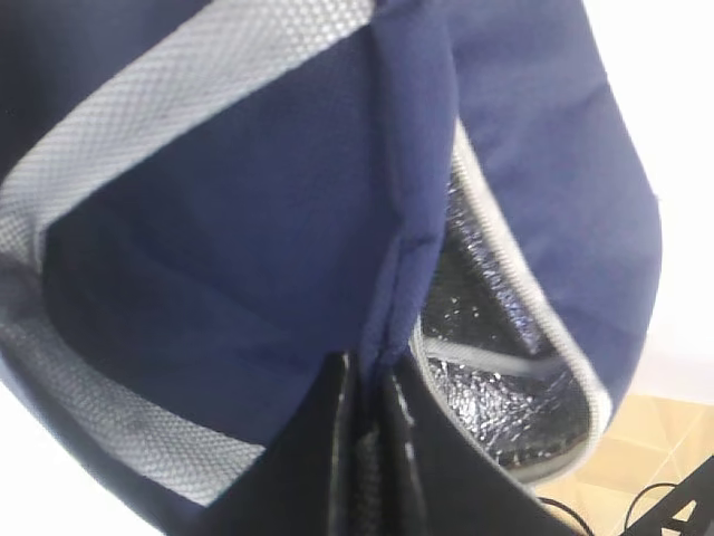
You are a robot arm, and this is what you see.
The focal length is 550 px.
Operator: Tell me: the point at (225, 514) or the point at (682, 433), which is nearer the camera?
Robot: the point at (225, 514)
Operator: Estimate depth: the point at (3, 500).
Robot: approximately 213 mm
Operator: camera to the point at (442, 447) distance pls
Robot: approximately 81 mm
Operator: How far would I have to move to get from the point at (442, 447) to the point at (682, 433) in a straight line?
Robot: approximately 1950 mm
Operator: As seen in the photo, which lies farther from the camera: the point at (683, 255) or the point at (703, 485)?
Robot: the point at (703, 485)
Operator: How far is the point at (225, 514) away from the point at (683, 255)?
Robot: approximately 525 mm
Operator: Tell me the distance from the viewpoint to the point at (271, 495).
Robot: approximately 69 mm
